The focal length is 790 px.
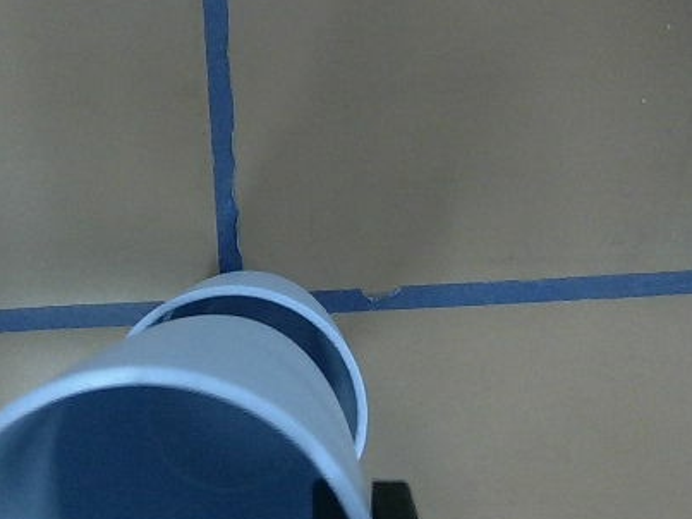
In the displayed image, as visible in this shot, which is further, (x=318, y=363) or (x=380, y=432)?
(x=380, y=432)

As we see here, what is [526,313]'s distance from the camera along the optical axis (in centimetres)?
33.7

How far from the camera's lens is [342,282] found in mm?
333

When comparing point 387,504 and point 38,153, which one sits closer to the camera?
point 387,504

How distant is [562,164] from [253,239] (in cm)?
13.1

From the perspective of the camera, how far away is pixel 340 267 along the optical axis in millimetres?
332

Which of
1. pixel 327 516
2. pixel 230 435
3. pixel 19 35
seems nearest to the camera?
pixel 327 516

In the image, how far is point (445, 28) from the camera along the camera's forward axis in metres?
0.320

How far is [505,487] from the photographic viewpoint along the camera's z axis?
0.347m

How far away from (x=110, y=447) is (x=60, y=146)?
0.155 m

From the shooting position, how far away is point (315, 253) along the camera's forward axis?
33.1cm

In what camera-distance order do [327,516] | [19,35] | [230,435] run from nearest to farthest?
[327,516] → [230,435] → [19,35]

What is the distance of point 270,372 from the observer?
0.169m

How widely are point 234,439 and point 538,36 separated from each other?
0.659ft

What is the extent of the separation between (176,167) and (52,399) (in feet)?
0.668

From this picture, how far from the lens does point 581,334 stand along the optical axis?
1.113 ft

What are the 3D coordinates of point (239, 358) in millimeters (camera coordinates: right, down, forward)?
(-23, 21, 168)

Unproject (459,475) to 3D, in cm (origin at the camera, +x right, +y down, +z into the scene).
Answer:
(4.8, 9.2, 34.6)

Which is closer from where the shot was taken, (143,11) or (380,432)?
(143,11)

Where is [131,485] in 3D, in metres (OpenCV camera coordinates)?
(-0.059, 0.062, 0.216)

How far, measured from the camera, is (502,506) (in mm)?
349

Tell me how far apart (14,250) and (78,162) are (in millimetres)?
46

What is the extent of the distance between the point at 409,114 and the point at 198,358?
19.6cm
